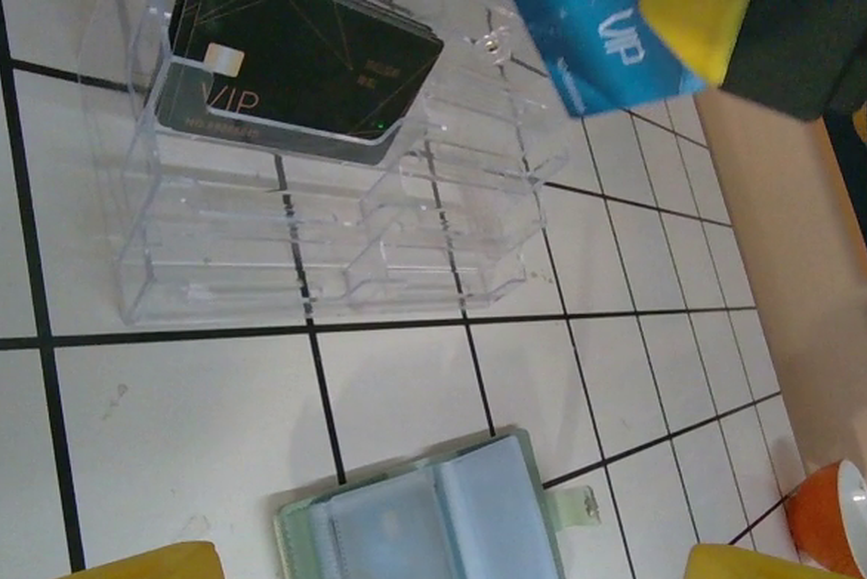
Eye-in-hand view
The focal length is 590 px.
Query: After the wrist spins the camera 180 degrees about its viewing axis, where does the black card located at <290, 67> appear, right or left?
Result: right
Query: If a cover slid in from the right edge of the image, would the bright blue credit card located at <623, 61> be hidden before or after the black card located at <290, 67>?
Result: before
